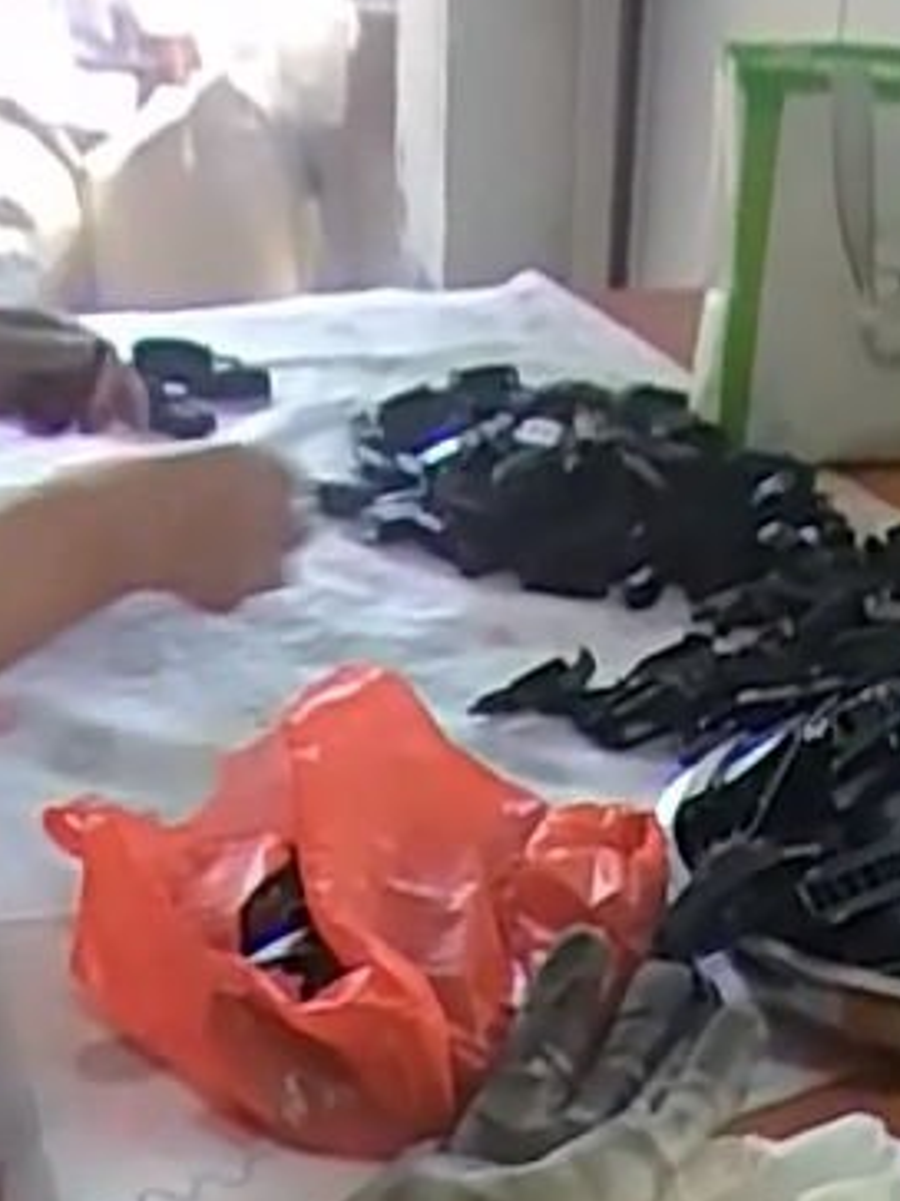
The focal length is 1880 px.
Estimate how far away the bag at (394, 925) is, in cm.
68.8
